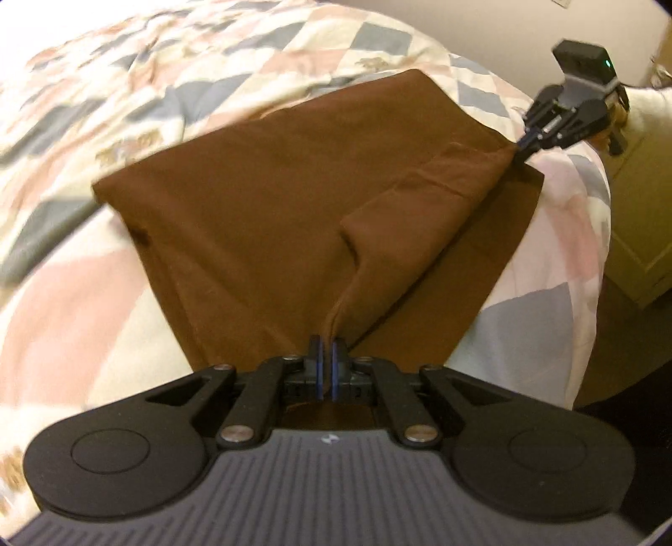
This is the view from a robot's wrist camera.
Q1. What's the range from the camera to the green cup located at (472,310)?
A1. I can't see the green cup here.

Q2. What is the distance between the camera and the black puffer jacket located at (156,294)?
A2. No black puffer jacket in view, so I can't say.

Q3. Find the brown garment. Give the pixel, then the depth in mm.
A3. (269,201), 217 mm

